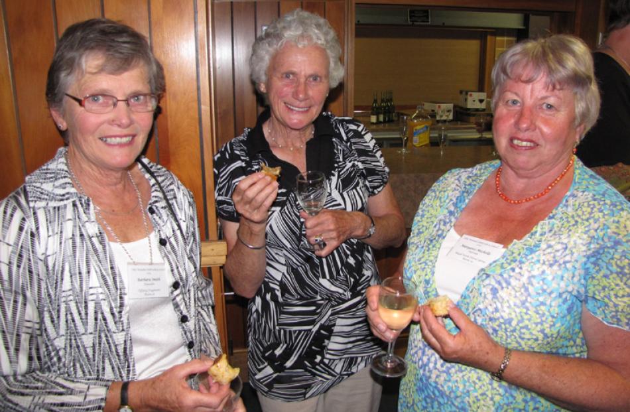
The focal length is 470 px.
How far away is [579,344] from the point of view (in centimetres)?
148

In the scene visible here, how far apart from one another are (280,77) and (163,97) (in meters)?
0.50

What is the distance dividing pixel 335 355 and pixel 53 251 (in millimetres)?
1197

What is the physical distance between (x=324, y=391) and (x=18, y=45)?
1.88m

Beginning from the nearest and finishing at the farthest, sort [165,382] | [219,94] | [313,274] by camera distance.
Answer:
[165,382]
[313,274]
[219,94]

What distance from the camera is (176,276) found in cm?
166

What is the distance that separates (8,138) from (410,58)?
8.08 m

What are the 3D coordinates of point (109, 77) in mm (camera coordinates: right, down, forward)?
(-632, -393, 1441)

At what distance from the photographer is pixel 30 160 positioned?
194cm

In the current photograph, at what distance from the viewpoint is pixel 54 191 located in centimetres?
145

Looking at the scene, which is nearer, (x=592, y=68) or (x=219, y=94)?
(x=592, y=68)

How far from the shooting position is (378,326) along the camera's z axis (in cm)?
166

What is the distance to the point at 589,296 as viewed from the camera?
4.53 ft

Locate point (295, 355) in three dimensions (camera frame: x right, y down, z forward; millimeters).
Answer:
(-83, 637, 2004)

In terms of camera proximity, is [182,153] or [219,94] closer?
[182,153]

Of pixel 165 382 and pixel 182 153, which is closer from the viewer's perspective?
pixel 165 382

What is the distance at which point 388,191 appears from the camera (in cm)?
226

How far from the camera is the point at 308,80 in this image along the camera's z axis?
206 centimetres

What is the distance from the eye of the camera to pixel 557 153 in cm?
155

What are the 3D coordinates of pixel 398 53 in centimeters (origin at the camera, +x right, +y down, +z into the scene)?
(158, -288, 887)

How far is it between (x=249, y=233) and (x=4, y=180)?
1.06m

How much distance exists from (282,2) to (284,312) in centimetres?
253

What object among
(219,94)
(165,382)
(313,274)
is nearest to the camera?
(165,382)
